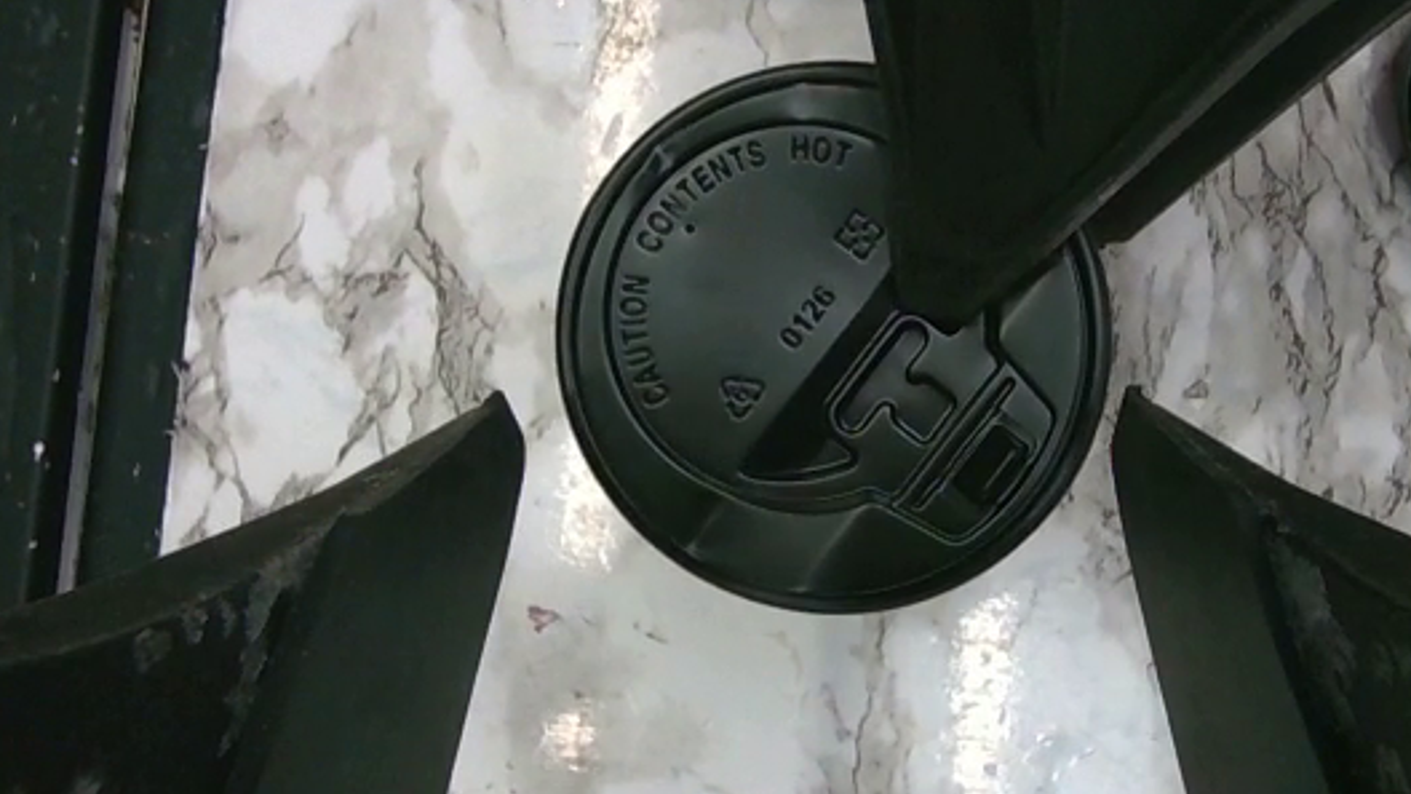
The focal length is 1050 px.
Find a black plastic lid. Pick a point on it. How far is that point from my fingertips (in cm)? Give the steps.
Where the fingertips would meet: at (811, 436), depth ≈ 14.9 cm
Black plastic lid: at (832, 453), depth ≈ 17.0 cm
Ahead = object depth - fingertip depth = 17.0 - 14.9 = 2.1 cm
Right of the fingertips ≈ 0.2 cm
Down from the fingertips ≈ 0.6 cm
Distance = √(ahead² + right² + down²) = √(2.1² + 0.2² + 0.6²) = 2.2 cm
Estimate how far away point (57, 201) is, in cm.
29.2
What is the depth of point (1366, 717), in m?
0.077
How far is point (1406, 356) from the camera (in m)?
0.273
